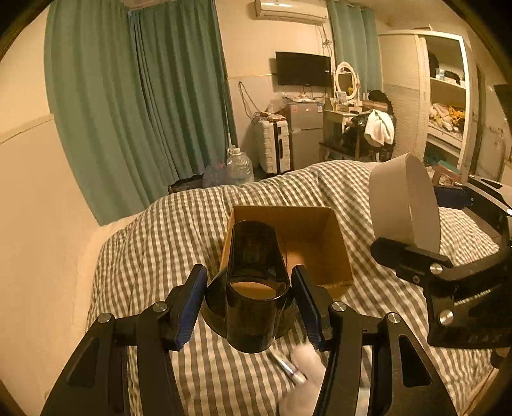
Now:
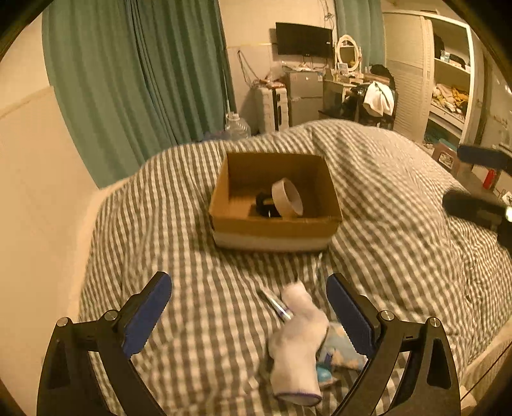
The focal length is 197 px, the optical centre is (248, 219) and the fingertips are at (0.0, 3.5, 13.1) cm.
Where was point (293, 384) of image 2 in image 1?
out of view
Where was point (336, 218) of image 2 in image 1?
[348, 282]
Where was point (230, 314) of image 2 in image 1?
[242, 381]
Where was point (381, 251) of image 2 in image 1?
[390, 311]
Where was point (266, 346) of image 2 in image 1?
[277, 409]
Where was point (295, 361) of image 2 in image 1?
out of view
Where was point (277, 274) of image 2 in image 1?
[286, 333]
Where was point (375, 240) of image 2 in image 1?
[384, 299]
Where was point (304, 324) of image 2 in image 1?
[312, 387]
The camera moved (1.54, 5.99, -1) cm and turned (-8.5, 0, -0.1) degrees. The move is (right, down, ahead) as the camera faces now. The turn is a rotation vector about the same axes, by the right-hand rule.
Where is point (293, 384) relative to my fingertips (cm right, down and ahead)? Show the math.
In image 1: out of view, so can't triangulate
Estimated depth ≈ 13.7 cm
Right of the camera ≈ 4.4 cm
Down from the camera ≈ 16.0 cm
Offset = (right, down, depth) − fingertips = (4.4, 16.0, 13.7) − (0.0, 3.5, 13.1) = (4.4, 12.5, 0.6) cm
Between the fingers? no
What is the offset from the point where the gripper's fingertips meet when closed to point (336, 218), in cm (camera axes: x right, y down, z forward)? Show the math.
In image 1: (348, 282)
Lens distortion: too large to triangulate
Estimated depth ≈ 30.9 cm
Right of the camera ≈ 14.9 cm
Down from the camera ≈ -0.2 cm
Offset = (right, down, depth) − fingertips = (14.9, -0.2, 30.9) − (0.0, 3.5, 13.1) = (14.9, -3.7, 17.8) cm
Between the fingers? no
